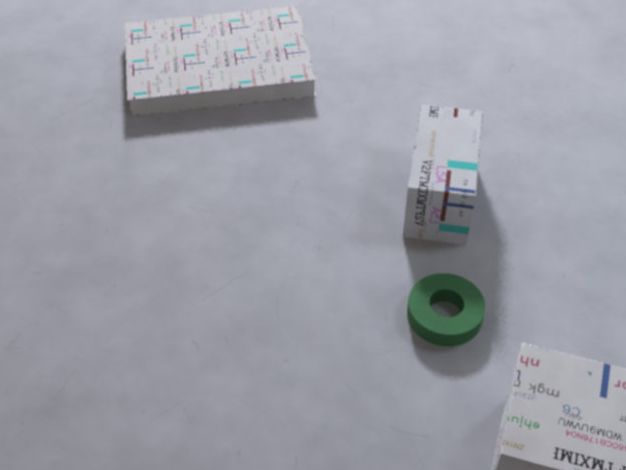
Q: From where this photo was taken, how far away is the book at (217, 61), in millimeters? Leave out the unit.
A: 1061
Q: From where this photo was taken, how far away is the box at (443, 174), in millimeters? Leave out the unit.
A: 872
Q: From where this photo was taken, how far away is the spot at pixel (509, 152), in millimeters? Leave out the unit.
A: 994
Q: From where this photo was taken, how far away is the spot at pixel (522, 70), in millimeters? Leave out the unit.
A: 1088
Q: From where this photo was taken, how far away is the spot at pixel (58, 443), in millimeters? Leave out the unit.
A: 764
Q: From where this photo was taken, how far away is the spot at pixel (446, 225), in millimeters? Leave out the unit.
A: 890
